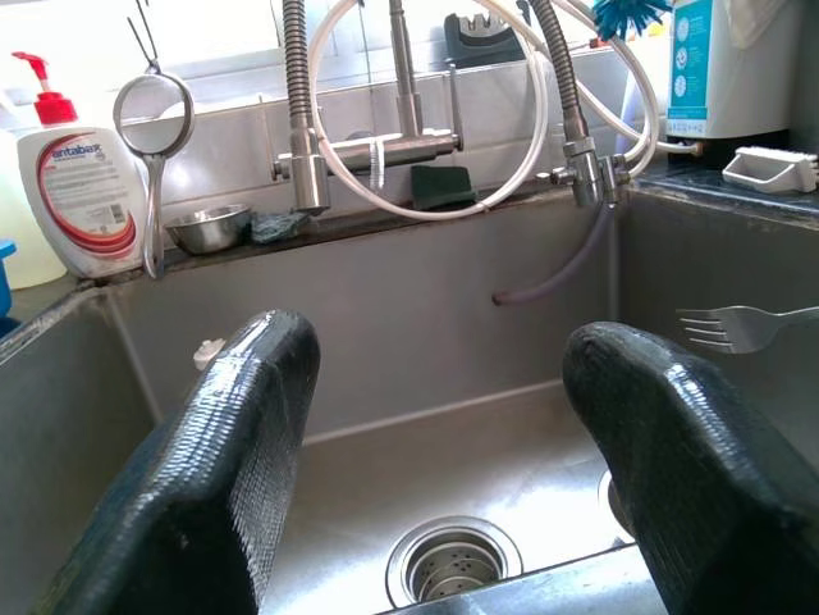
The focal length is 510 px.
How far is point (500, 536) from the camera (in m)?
0.420
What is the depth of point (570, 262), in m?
0.553
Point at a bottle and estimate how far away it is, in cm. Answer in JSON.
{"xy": [81, 176], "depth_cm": 44.4}
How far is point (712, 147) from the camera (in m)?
0.483
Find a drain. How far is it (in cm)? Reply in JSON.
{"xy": [451, 556], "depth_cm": 42.0}
